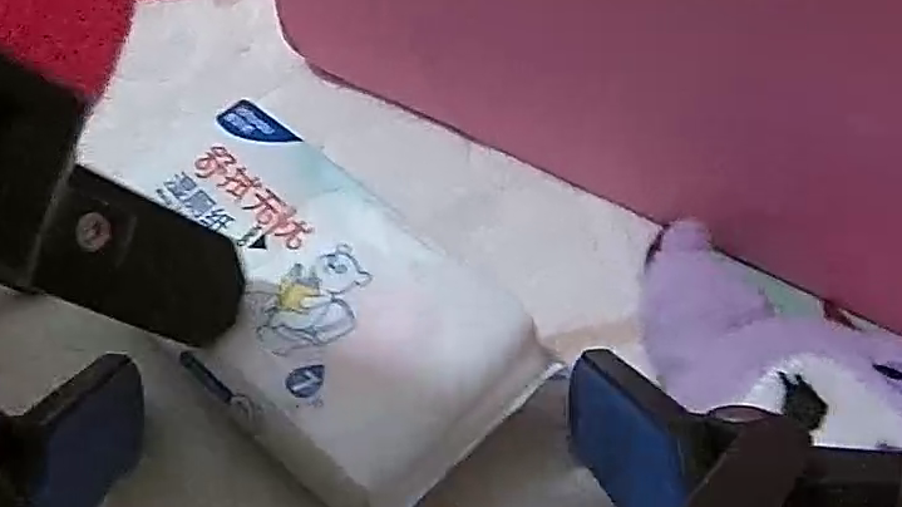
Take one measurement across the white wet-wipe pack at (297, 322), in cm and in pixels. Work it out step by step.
Actual size ≈ 4.4 cm
Opposite edges: (223, 402), (396, 217)
Size in pixels = √((396 − 223)² + (402 − 217)²) = 253 px
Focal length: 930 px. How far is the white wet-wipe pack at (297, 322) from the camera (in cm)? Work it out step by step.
Depth = focal length × actual size / size in pixels = 930 × 4.4 / 253 = 16.2 cm
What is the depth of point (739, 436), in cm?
8.9
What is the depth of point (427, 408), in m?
0.139
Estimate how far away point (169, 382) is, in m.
0.160
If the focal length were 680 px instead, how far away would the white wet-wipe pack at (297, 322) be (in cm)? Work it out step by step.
Depth = focal length × actual size / size in pixels = 680 × 4.4 / 253 = 11.8 cm
